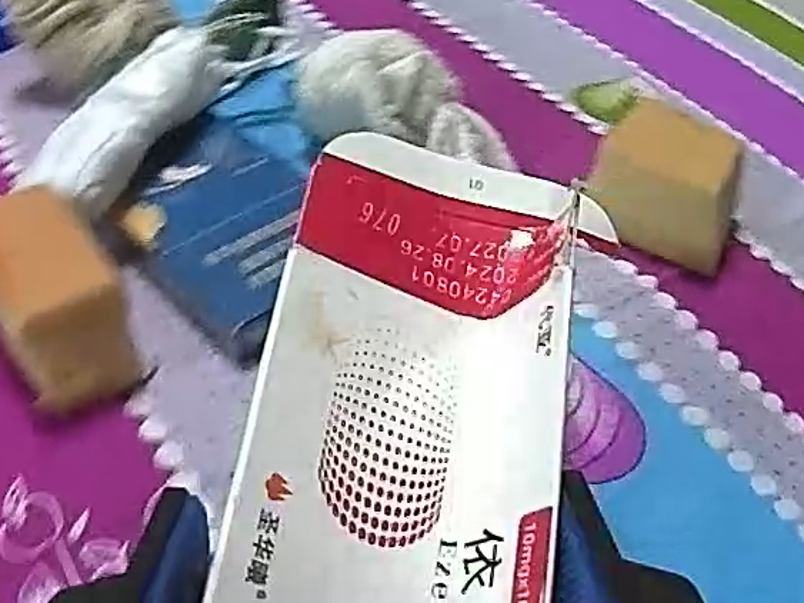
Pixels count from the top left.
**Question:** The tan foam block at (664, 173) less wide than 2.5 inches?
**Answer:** Yes.

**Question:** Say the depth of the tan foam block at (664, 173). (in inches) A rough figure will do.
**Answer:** Depth: 10 inches.

